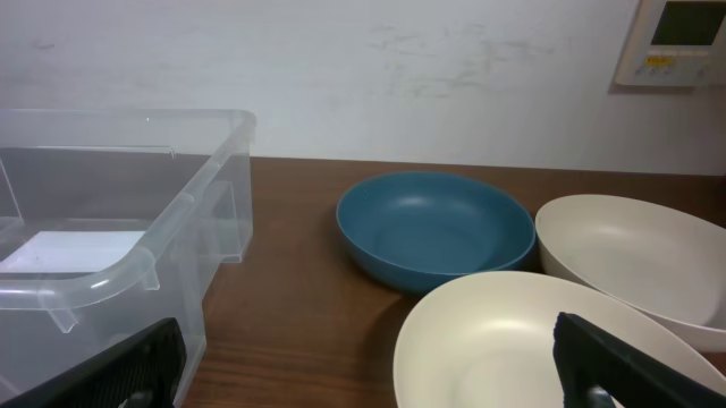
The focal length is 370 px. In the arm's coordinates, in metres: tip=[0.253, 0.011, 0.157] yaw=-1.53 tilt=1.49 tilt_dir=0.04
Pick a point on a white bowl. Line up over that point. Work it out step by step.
White bowl: pixel (624, 245)
Spot straight below the gripper: below the picture
Offset right in the picture: about 0.300 m
Offset up in the picture: about 0.273 m
Picture right, in the arm's axes = (cos(yaw), sin(yaw)) = (cos(-1.53), sin(-1.53)) = (0.041, -0.999)
Picture up, in the arm's axes = (-sin(yaw), cos(yaw)) = (0.999, 0.041)
Move = offset right * picture right + offset up * picture up = 0.300 * (0.041, -0.999) + 0.273 * (0.999, 0.041) = (0.285, -0.289) m
Goal = tip + move = (0.253, 0.011) + (0.285, -0.289) = (0.538, -0.278) m
Length of the move = sqrt(0.285^2 + (-0.289)^2) = 0.406 m
Already lined up (within 0.02 m)? 0.406 >= 0.02, so no
